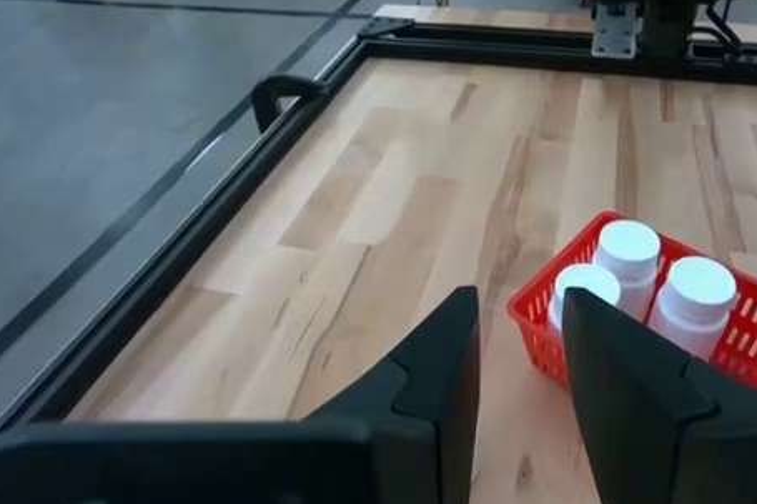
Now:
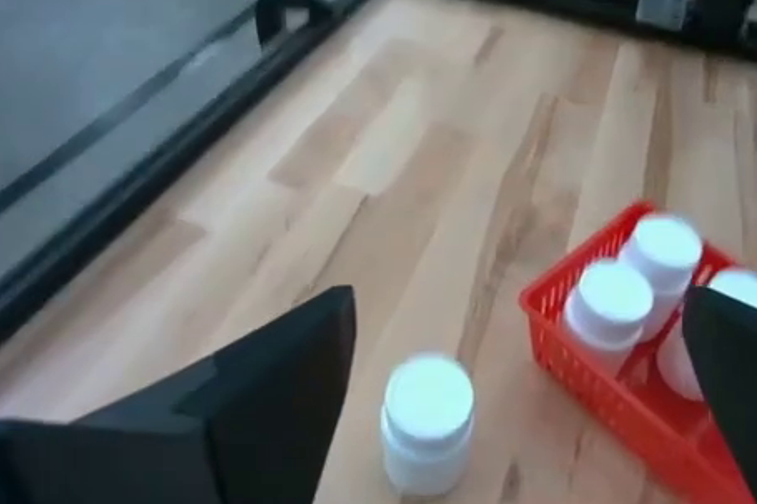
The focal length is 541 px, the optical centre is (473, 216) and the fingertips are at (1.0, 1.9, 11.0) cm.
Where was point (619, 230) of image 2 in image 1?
[590, 239]
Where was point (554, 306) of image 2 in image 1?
[542, 313]
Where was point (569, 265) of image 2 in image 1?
[548, 274]
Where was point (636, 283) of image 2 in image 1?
[607, 281]
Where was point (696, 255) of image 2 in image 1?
[655, 250]
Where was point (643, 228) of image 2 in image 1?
[605, 233]
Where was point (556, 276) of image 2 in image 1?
[538, 286]
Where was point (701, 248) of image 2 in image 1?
[659, 243]
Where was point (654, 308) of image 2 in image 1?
[623, 300]
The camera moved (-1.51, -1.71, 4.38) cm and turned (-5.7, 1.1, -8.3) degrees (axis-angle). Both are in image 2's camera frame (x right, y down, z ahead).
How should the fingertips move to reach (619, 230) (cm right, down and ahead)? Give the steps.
Same point in image 1: (590, 239)
Lens distortion: small
Without the rotation = (590, 239) rotated by (5.7, -1.1, 8.3) degrees = (578, 201)
Parallax in x = 578 - 619 = -41 px
Pixels from centre = 578 - 473 = 105 px
Depth = (focal length * move right - pixels from centre * move ahead) / parallax = (541 * (-1.51) - 105 * 4.38) / (-41) = (-816.91 - 459.9) / (-41) = -1276.81 / (-41) = 31.1 cm
Right of the camera = (x - centre x) * depth / focal length = (619 - 473) * 31.1 / 541 = 8.4 cm
Down from the camera = (y - centre y) * depth / focal length = (230 - 216) * 31.1 / 541 = 0.8 cm
Offset = (right, down, depth) - fingertips = (8.4, 0.8, 31.1) - (1.0, 1.9, 11.0) = (7.4, -1.1, 20.1) cm
Between the fingers? no
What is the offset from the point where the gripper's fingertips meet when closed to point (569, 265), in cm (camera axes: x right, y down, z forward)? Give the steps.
Same point in image 1: (548, 274)
Lens distortion: small
Without the rotation = (548, 274) rotated by (5.7, -1.1, 8.3) degrees = (532, 229)
Parallax in x = 532 - 569 = -37 px
Pixels from centre = 532 - 473 = 59 px
Depth = (focal length * move right - pixels from centre * move ahead) / parallax = (541 * (-1.51) - 59 * 4.38) / (-37) = (-816.91 - 258.42) / (-37) = -1075.33 / (-37) = 29.1 cm
Right of the camera = (x - centre x) * depth / focal length = (569 - 473) * 29.1 / 541 = 5.2 cm
Down from the camera = (y - centre y) * depth / focal length = (265 - 216) * 29.1 / 541 = 2.6 cm
Offset = (right, down, depth) - fingertips = (5.2, 2.6, 29.1) - (1.0, 1.9, 11.0) = (4.2, 0.7, 18.1) cm
Between the fingers? no
